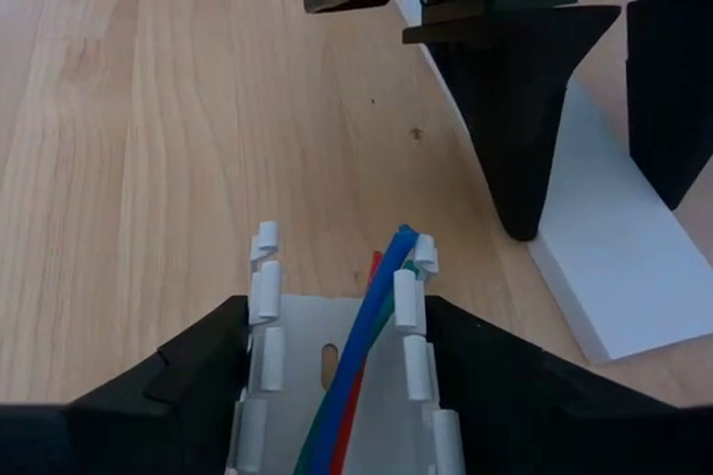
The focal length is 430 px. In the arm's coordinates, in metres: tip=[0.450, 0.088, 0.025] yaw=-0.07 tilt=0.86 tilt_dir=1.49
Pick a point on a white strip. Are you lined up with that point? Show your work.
White strip: at (276, 337)
Spot straight below the gripper: (334, 338)
Error right in the image ≈ -0.016 m
Error up in the image ≈ -0.008 m
Image right, in the arm's axes = (cos(yaw), sin(yaw)) = (cos(-0.07), sin(-0.07)) = (0.998, -0.070)
Image up, in the arm's axes = (-sin(yaw), cos(yaw)) = (0.070, 0.998)
Move = error right · image right + error up · image up = -0.016 · (0.998, -0.070) + (-0.008) · (0.070, 0.998) = (-0.017, -0.007) m
Goal = tip + move = (0.450, 0.088) + (-0.017, -0.007) = (0.433, 0.081) m
Length of the move = √((-0.017)² + (-0.007)²) = 0.018 m
Lined up (within 0.02 m)? 0.018 < 0.02, so yes
